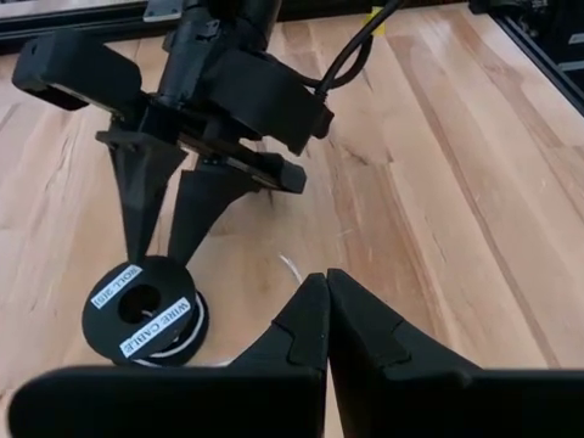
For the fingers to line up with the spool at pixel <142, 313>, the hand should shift 4.0 in to the left.
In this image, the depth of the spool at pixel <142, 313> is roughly 9.4 in.
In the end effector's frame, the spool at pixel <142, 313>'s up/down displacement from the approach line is 3.1 in down.
